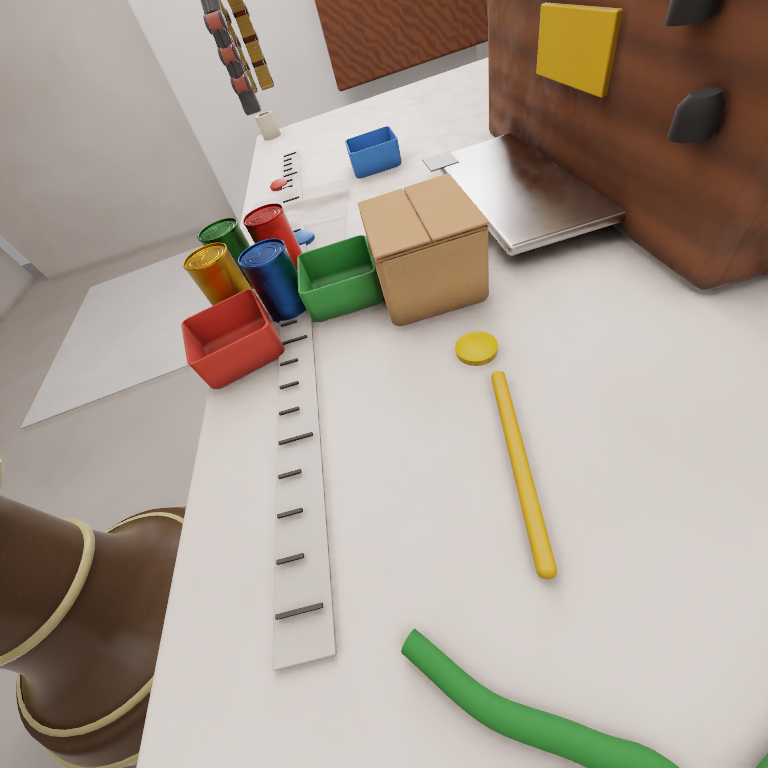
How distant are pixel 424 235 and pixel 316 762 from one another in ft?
1.351

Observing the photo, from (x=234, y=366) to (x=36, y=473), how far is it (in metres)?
1.661

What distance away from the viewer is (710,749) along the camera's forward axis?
0.183 metres

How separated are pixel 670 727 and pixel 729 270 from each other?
36.4 cm

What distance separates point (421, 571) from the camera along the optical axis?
26.5cm

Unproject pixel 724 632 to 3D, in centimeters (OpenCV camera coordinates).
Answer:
(19.6, 14.3, 20.9)

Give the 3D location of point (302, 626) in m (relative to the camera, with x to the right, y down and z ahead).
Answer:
(-0.057, 0.171, 0.255)

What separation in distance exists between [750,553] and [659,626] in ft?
0.253

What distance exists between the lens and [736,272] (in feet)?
1.120

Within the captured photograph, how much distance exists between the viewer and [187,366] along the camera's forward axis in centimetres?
169.1

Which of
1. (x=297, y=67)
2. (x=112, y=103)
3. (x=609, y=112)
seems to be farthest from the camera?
(x=112, y=103)

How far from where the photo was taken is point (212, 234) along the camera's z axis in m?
0.526

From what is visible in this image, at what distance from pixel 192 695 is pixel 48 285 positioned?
3.559 m

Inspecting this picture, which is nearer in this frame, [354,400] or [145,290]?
[354,400]

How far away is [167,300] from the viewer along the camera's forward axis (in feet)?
6.961

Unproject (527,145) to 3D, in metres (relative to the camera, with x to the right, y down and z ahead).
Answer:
(0.234, -0.390, 0.593)

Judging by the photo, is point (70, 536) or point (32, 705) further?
point (32, 705)

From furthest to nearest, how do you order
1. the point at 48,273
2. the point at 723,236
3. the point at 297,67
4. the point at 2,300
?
1. the point at 48,273
2. the point at 2,300
3. the point at 297,67
4. the point at 723,236

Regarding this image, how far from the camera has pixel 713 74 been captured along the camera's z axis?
28.7 cm

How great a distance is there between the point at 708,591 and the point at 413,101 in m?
1.222

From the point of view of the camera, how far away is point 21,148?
2185mm

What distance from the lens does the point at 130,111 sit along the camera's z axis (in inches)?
84.66

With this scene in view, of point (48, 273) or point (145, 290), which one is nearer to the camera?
point (145, 290)
